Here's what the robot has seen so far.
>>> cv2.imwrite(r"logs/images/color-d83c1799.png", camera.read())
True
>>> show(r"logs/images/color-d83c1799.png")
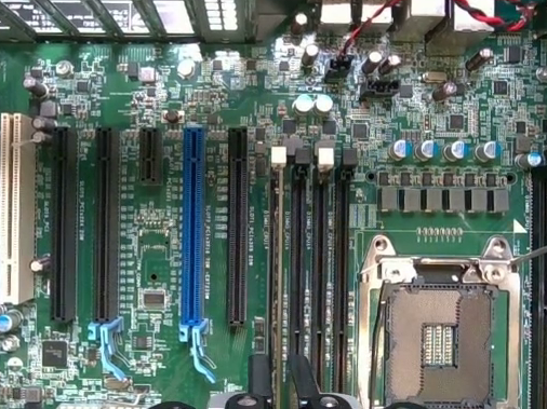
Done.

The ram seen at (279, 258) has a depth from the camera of 200 millimetres.
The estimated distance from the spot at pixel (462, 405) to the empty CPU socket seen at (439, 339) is 33 millimetres.
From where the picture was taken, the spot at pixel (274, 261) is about 202 millimetres away.
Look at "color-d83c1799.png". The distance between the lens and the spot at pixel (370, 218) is 206 millimetres.
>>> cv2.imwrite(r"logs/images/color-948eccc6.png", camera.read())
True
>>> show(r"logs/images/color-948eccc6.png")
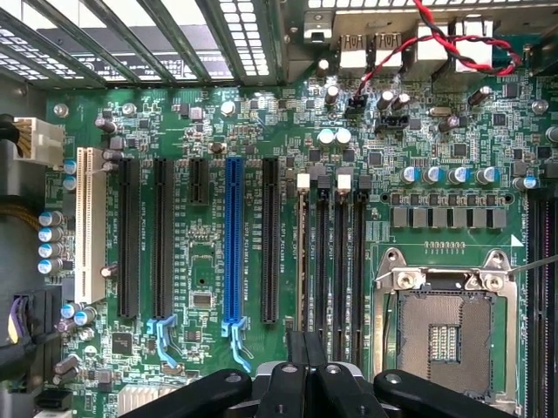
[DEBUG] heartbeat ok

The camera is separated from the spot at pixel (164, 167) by 191 millimetres.
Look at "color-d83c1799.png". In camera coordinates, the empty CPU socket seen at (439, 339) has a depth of 205 millimetres.
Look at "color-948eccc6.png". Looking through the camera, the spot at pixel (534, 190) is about 179 millimetres away.
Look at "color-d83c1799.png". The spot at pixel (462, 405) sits 204 millimetres from the camera.
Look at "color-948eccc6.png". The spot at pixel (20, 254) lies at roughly 192 millimetres from the camera.
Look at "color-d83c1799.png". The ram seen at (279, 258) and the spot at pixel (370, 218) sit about 47 millimetres from each other.
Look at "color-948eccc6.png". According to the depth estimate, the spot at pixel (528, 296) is 184 millimetres from the camera.
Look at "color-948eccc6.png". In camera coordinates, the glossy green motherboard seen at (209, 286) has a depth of 197 millimetres.
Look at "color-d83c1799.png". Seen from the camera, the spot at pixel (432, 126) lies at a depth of 208 millimetres.
